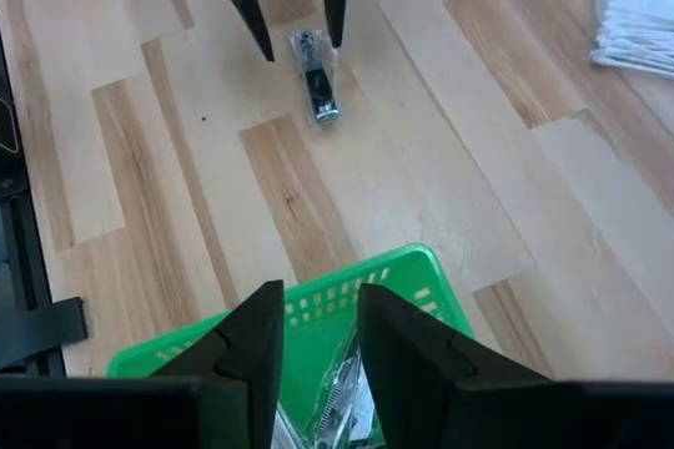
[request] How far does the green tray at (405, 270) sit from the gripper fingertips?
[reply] 96 millimeters.
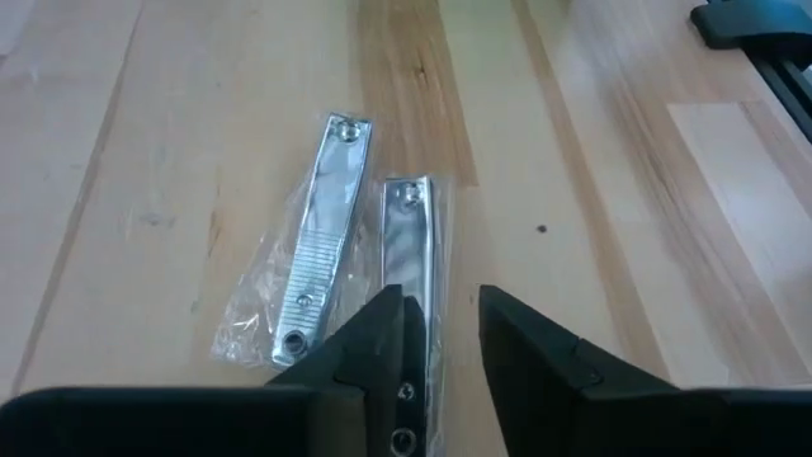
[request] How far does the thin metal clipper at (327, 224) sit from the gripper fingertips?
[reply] 43 millimeters.
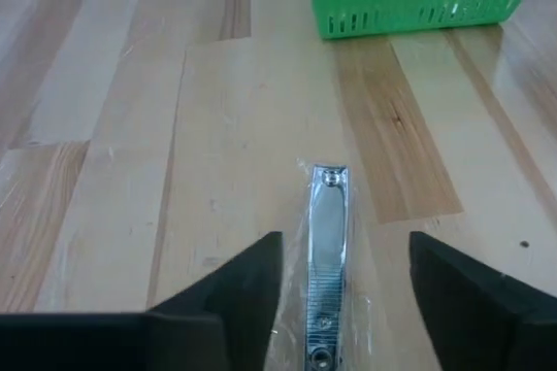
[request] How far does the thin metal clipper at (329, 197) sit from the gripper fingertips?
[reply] 34 millimeters.
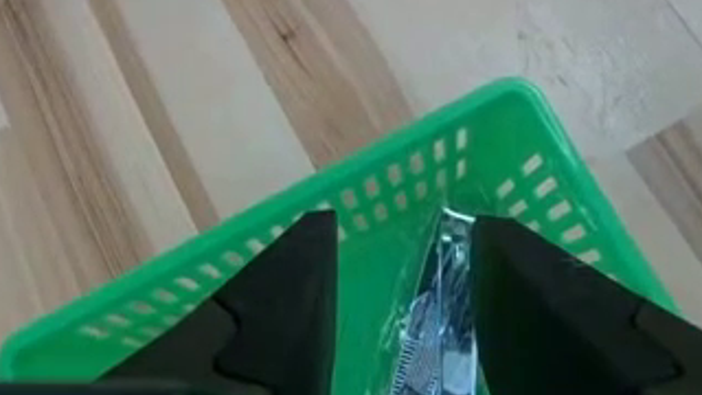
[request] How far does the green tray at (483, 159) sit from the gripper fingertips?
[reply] 106 millimeters.
